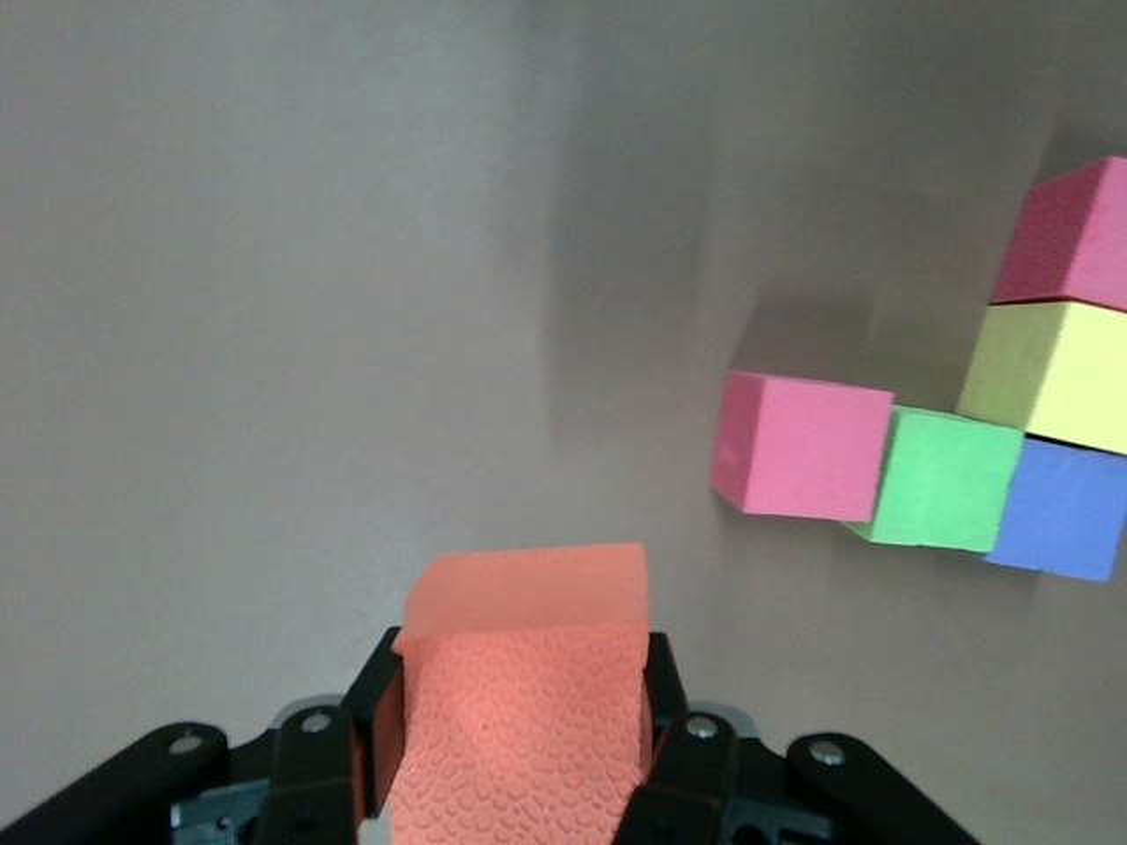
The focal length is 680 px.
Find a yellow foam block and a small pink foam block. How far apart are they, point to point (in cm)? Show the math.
Yellow foam block: pixel (1046, 377), depth ≈ 29.9 cm
Small pink foam block: pixel (800, 440), depth ≈ 30.0 cm
Gap across the image ≈ 11.3 cm
Depth gap = 30.0 - 29.9 = 0.1 cm
Straight-line distance = sqrt(gap across the image^2 + depth gap^2) = sqrt(11.3^2 + 0.1^2) = 11.3 cm
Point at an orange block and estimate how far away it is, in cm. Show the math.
Location: (522, 643)
Opposite edges: (405, 694), (643, 694)
Size in pixels = 643 - 405 = 238 px
Actual size ≈ 4.9 cm
Depth = focal length * actual size / size in pixels = 680 * 4.9 / 238 = 14.0 cm
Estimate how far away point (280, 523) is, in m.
0.346
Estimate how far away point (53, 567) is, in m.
0.341
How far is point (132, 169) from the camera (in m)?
0.314
